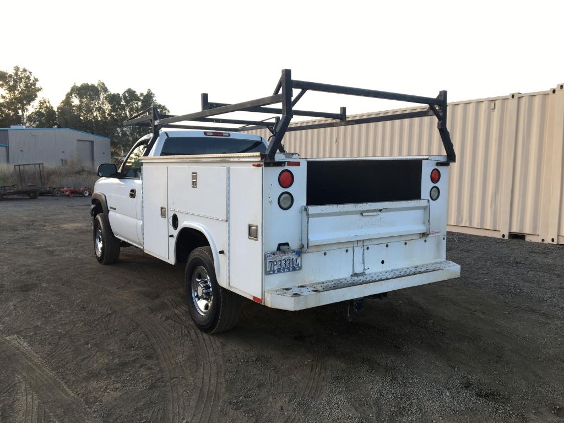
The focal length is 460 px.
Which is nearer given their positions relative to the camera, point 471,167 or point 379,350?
point 379,350

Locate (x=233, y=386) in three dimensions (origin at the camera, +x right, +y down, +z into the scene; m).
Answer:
(-0.38, 1.39, 3.63)

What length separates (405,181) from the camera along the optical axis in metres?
4.51

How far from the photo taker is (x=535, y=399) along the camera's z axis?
3432 mm

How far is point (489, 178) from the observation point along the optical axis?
9.59 metres

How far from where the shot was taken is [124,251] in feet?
29.7

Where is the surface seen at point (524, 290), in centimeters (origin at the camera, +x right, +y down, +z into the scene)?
(329, 107, 621)

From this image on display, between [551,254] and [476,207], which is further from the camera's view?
[476,207]

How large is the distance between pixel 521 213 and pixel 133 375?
316 inches

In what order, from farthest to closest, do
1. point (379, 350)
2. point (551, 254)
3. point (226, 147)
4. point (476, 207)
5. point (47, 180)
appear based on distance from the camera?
point (47, 180) → point (476, 207) → point (551, 254) → point (226, 147) → point (379, 350)

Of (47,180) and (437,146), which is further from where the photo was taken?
(47,180)

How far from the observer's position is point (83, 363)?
4.04m

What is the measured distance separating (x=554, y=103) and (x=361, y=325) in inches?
246

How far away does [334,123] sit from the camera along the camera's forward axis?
6.02 m

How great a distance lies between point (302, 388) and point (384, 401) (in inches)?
25.0

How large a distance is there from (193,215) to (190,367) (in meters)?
1.47

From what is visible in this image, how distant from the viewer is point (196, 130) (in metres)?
6.46

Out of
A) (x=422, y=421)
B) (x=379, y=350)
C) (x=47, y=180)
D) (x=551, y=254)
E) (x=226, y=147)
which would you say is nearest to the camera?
(x=422, y=421)

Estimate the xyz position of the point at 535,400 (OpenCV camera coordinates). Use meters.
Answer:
(1.90, 1.41, 3.42)

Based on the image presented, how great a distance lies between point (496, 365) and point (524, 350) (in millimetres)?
539

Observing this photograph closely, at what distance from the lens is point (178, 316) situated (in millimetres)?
5219

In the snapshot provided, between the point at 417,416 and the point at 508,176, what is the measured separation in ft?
24.1

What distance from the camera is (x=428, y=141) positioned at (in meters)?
10.8
